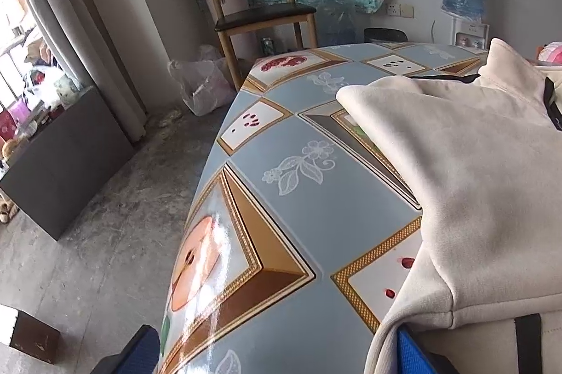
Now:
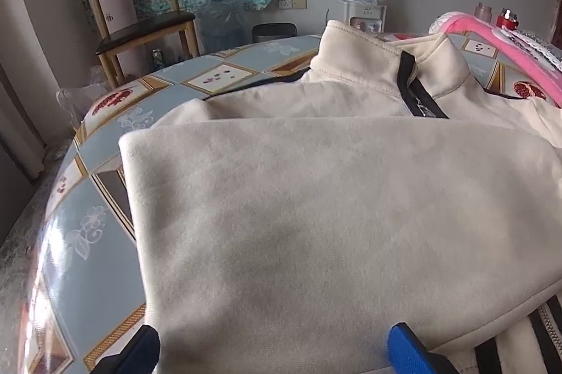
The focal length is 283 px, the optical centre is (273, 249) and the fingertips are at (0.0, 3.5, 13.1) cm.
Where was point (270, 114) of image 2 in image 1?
[463, 105]
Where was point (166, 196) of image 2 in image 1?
[419, 142]
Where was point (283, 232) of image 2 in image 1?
[513, 192]
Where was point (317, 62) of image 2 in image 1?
[487, 72]
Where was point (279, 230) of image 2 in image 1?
[510, 190]
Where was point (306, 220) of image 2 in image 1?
[523, 188]
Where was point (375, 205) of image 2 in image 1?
[557, 190]
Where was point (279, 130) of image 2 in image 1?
[483, 118]
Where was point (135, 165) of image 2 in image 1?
[375, 112]
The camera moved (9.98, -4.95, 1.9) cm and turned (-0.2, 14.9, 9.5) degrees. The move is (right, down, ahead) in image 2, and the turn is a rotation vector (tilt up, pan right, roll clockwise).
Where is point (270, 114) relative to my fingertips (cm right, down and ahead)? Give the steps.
Same point in image 1: (463, 105)
Lens distortion: too large to triangulate
Estimated depth ≈ 21.1 cm
Right of the camera ≈ -0.3 cm
Down from the camera ≈ -11.0 cm
From the fingertips = (right, down, depth) - fingertips = (-0.3, -11.0, 21.1) - (0.0, 3.5, 13.1) = (-0.3, -14.5, 8.0) cm
Would the fingertips close on that exact spot? no
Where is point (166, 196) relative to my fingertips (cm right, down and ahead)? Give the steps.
Same point in image 1: (419, 142)
Lens distortion: too large to triangulate
Estimated depth ≈ 15.3 cm
Right of the camera ≈ -6.2 cm
Down from the camera ≈ -3.1 cm
From the fingertips = (right, down, depth) - fingertips = (-6.2, -3.1, 15.3) - (0.0, 3.5, 13.1) = (-6.2, -6.6, 2.2) cm
Would the fingertips close on that exact spot? no
